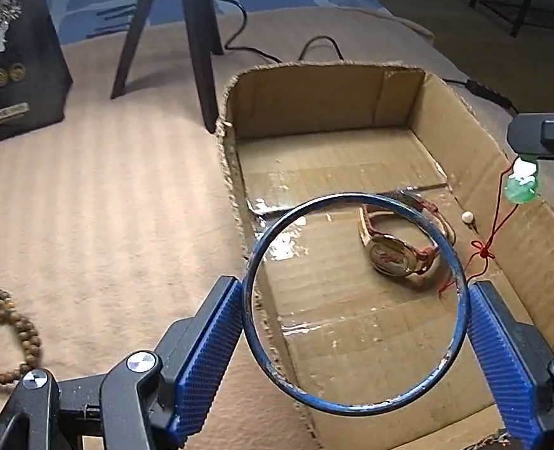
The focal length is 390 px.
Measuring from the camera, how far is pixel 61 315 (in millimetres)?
213

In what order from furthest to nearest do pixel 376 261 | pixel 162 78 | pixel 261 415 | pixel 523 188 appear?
pixel 162 78 → pixel 376 261 → pixel 261 415 → pixel 523 188

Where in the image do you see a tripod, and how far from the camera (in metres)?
(195,6), 0.276 metres

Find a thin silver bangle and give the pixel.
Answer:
(254, 271)

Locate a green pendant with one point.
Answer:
(521, 186)

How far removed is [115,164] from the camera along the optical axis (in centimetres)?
29.4

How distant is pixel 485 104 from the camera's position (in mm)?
390

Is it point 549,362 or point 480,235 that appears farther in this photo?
point 480,235

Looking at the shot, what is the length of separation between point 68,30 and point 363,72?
0.46m

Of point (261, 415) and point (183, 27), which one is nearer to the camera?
point (261, 415)

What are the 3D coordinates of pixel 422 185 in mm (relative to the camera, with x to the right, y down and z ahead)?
(111, -30, 284)

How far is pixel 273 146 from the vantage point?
0.30 metres

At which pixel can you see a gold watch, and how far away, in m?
(398, 256), 0.223 m

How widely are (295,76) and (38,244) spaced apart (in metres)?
0.23

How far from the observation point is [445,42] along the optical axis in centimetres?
123.3

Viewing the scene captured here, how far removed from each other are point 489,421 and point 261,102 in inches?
10.22

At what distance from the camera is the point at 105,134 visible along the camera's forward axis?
0.31 metres

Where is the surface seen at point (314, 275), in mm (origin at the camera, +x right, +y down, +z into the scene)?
(22, 31, 236)

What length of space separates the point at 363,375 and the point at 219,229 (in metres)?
0.13

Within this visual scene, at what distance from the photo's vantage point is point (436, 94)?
0.932 ft

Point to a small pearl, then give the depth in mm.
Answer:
(469, 219), 261 mm

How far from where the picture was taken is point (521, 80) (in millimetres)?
1116
